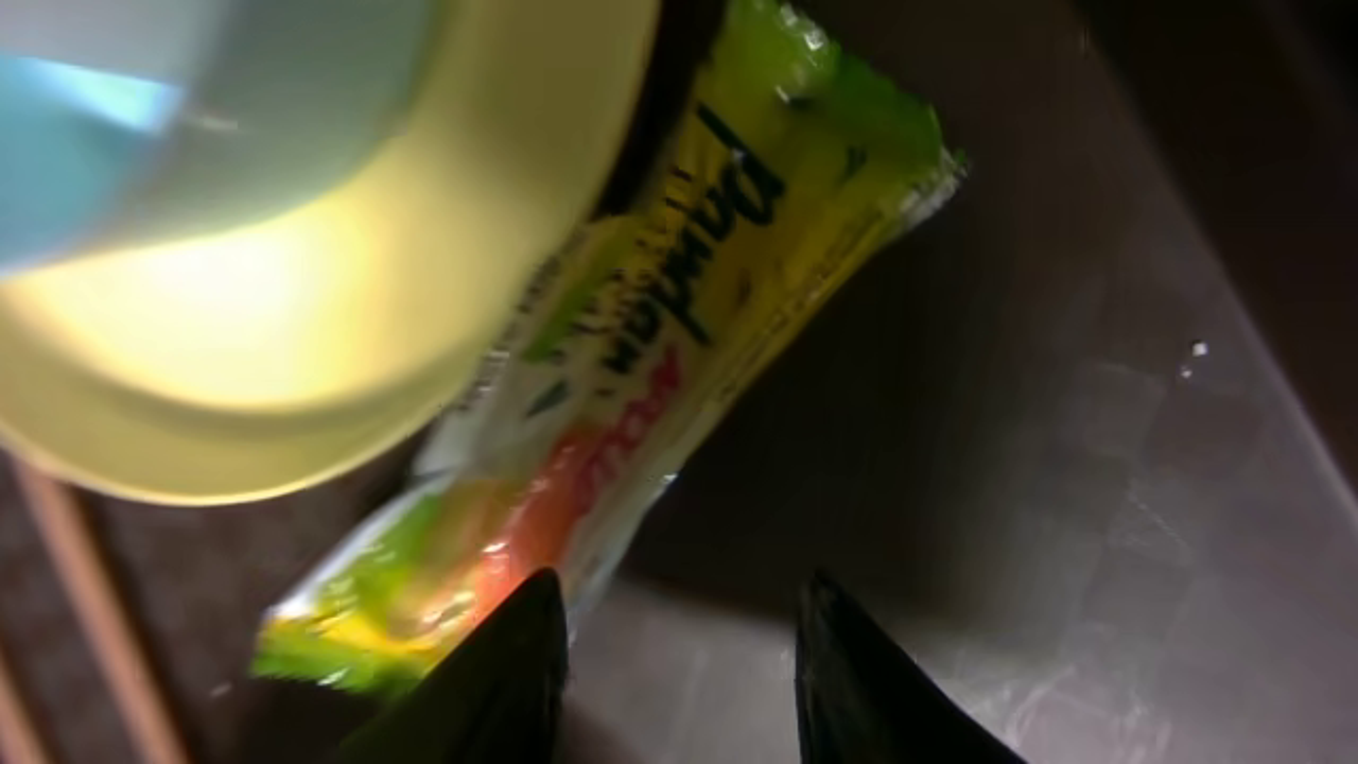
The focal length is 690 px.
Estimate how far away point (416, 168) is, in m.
0.117
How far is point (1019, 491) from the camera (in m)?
0.101
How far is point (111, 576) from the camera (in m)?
0.153
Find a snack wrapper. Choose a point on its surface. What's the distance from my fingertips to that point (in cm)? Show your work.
Where the fingertips would meet: at (671, 631), depth ≈ 9.5 cm
Snack wrapper: at (635, 383), depth ≈ 10.0 cm
Ahead = object depth - fingertip depth = 10.0 - 9.5 = 0.5 cm
Right of the fingertips ≈ -0.5 cm
Down from the fingertips ≈ -3.4 cm
Total distance = √(ahead² + right² + down²) = √(0.5² + (-0.5)² + (-3.4)²) = 3.5 cm
